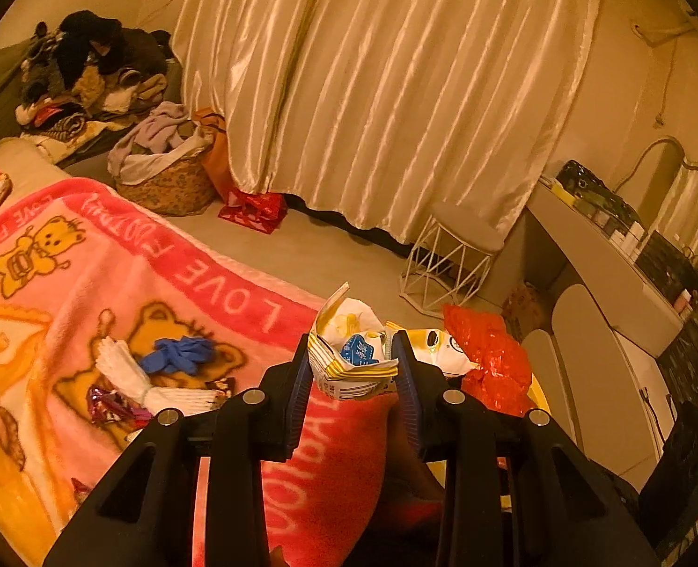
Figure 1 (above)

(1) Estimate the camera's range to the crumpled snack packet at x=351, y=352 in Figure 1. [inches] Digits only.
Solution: 4.6
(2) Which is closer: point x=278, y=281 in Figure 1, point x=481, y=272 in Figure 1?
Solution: point x=278, y=281 in Figure 1
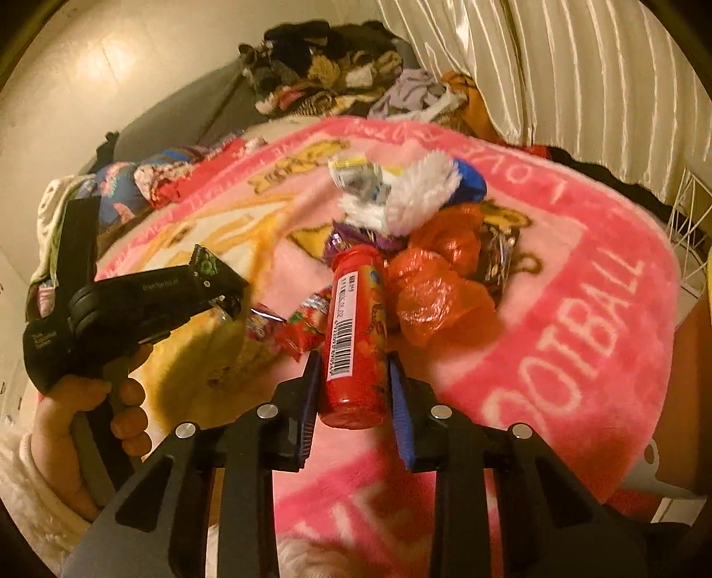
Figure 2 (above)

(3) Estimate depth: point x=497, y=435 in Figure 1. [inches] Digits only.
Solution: 2.5
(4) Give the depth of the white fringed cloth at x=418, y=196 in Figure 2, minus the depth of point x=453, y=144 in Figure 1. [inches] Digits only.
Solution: -38.5
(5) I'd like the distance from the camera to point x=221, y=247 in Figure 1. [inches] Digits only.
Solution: 48.0
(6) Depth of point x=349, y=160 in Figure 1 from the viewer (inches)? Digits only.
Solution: 51.0
